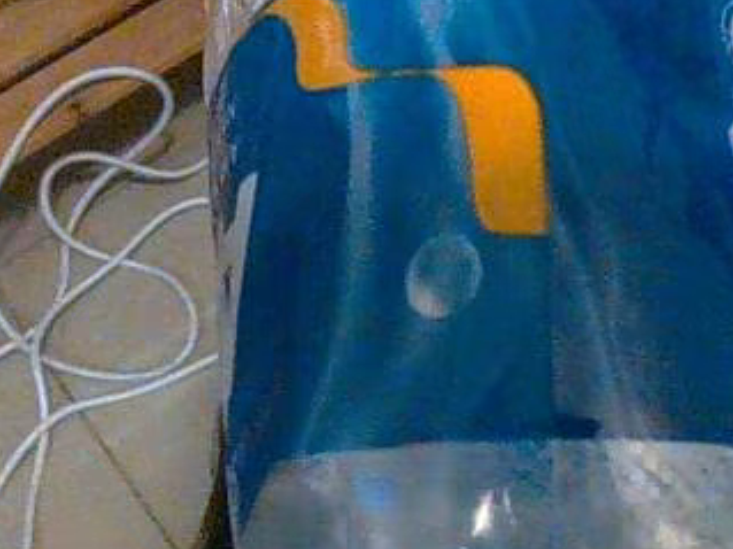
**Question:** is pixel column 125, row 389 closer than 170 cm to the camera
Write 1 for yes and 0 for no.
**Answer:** 1

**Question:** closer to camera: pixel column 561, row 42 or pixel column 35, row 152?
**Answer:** Pixel column 561, row 42.

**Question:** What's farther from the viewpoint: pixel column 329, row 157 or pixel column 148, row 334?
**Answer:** Pixel column 148, row 334.

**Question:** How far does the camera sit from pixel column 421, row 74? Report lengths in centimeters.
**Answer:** 6.3 cm.

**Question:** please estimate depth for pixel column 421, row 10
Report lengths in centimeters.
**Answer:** 6.4 cm.

